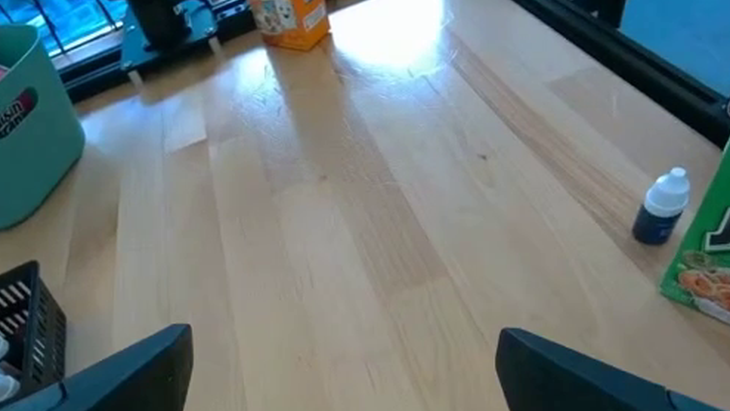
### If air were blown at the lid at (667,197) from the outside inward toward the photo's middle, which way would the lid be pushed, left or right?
left

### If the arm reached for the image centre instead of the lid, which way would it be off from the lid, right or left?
left

